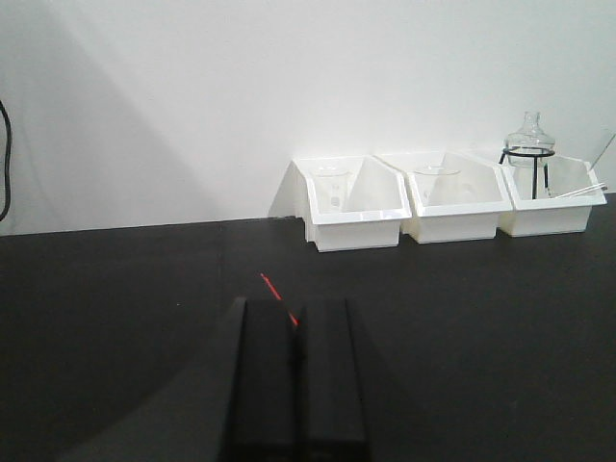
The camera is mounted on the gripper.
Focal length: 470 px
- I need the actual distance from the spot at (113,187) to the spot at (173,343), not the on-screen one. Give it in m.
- 0.457 m
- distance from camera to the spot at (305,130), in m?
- 0.891 m
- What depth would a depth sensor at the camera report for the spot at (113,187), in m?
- 0.868 m
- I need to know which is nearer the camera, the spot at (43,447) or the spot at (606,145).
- the spot at (43,447)
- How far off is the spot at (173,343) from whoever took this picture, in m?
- 0.503 m
